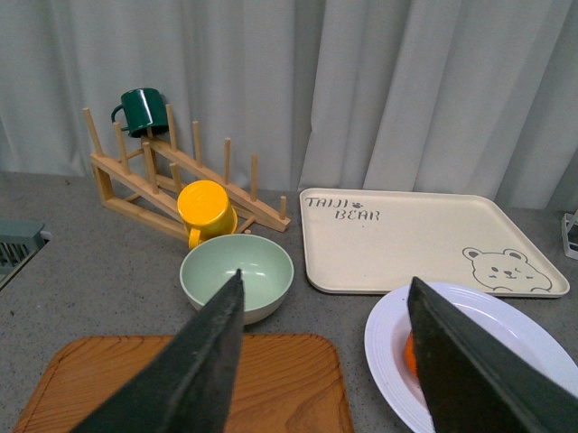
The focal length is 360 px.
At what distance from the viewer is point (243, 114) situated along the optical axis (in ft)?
2.121

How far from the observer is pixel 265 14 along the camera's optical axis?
0.547 m

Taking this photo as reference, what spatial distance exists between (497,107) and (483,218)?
0.204 meters

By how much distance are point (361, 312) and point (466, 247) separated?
10.14 inches

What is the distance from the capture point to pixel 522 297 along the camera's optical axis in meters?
0.524

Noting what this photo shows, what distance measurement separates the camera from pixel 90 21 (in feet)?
1.894

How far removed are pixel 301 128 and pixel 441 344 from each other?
618 mm

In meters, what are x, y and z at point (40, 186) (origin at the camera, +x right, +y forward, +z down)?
(-0.483, 0.694, -0.070)

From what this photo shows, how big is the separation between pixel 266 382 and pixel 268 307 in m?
0.076

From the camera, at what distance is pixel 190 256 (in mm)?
452

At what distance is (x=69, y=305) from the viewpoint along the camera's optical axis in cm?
45.2

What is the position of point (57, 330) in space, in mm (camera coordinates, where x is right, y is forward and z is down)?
(-272, 420, 127)

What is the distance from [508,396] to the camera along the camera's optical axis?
0.062 m

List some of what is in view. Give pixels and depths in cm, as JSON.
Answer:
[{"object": "bear tray", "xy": [424, 235], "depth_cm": 62.9}, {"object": "wooden cutting board", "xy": [287, 383], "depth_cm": 36.9}, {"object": "mint-green bowl", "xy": [262, 262], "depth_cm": 49.2}]

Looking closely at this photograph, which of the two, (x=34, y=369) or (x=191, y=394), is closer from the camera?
(x=191, y=394)

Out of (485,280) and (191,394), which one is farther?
(485,280)

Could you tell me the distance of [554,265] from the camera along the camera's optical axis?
0.595 meters

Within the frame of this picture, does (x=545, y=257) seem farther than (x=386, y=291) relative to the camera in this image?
Yes
